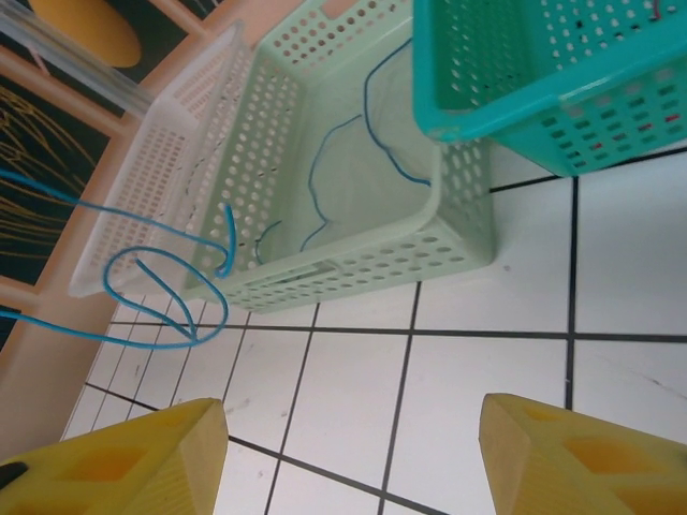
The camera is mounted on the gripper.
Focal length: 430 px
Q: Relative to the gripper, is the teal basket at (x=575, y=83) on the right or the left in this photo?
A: right
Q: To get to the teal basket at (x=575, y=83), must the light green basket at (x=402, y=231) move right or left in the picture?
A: right
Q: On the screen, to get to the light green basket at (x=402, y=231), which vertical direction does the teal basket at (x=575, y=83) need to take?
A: down
